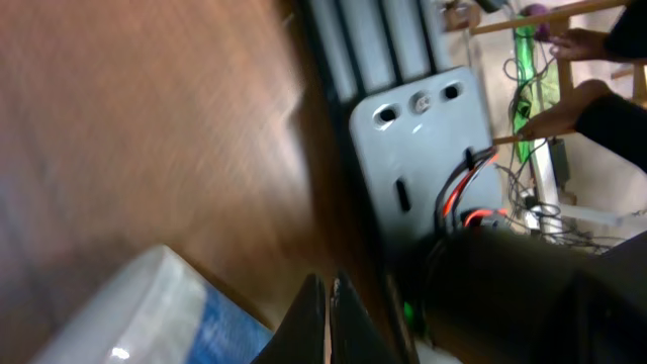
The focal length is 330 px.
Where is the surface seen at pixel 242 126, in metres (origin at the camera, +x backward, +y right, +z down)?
(-0.142, -0.034, -0.023)

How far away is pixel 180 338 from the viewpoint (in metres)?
0.132

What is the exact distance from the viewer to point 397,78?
13.7 cm

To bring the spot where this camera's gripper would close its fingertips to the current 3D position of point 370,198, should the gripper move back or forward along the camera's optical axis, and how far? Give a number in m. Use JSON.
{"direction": "forward", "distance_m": 0.044}

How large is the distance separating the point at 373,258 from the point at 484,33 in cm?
132.3

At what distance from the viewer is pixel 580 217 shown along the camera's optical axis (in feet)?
4.509

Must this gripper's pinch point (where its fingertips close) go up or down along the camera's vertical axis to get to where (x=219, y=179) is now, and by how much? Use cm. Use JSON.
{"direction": "up", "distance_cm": 3.5}

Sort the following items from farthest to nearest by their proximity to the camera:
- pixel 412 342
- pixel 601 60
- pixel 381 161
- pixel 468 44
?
pixel 468 44
pixel 601 60
pixel 412 342
pixel 381 161

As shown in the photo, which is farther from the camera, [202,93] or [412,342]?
[412,342]

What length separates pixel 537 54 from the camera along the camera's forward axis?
4.176ft

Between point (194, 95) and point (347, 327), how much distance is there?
11.1 centimetres

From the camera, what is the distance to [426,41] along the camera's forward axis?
148 mm

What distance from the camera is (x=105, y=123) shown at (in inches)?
4.88

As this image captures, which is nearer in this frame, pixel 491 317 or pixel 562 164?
pixel 491 317

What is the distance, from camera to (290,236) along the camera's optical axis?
0.512ft

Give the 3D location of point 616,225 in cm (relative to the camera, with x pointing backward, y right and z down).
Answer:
(-132.1, 120.3, 18.5)

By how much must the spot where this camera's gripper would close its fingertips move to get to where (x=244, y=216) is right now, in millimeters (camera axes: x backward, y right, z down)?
(-52, -34, -19)

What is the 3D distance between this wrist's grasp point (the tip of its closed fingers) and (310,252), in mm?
66

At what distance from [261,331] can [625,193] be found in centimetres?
211.6

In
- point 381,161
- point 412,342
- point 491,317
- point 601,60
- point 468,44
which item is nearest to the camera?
point 491,317

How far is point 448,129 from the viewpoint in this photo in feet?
0.472

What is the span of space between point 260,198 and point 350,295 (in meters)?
0.082

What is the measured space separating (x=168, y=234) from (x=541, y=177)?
1.562 m

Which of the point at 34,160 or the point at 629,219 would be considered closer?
the point at 34,160

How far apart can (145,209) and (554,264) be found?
14.9cm

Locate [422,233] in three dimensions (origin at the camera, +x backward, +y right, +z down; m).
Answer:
(-0.146, 0.045, 0.023)

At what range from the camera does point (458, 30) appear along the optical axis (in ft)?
3.832
